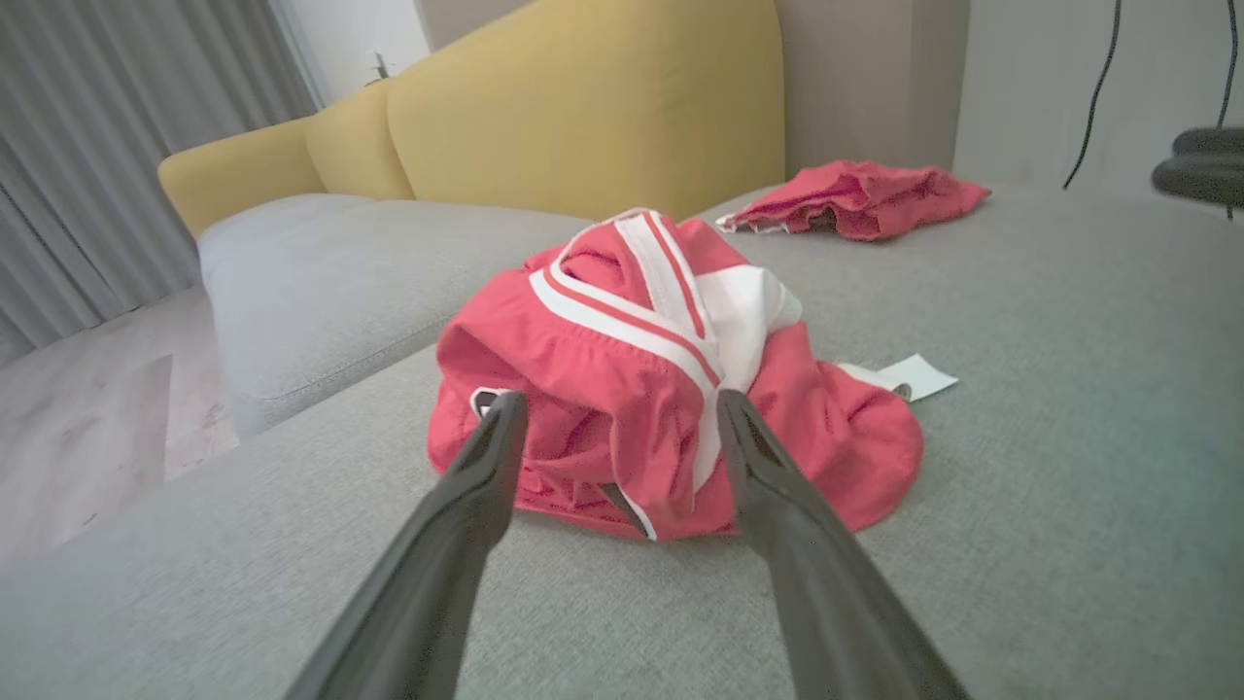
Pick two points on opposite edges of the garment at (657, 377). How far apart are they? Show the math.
Physical size ≈ 18.9 cm
Endpoints: (444, 333), (920, 432)
Size in the image = √((920 - 444)² + (432 - 333)²) = 486 px
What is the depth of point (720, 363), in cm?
17.0
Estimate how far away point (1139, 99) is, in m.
0.658
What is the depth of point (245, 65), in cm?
266.6
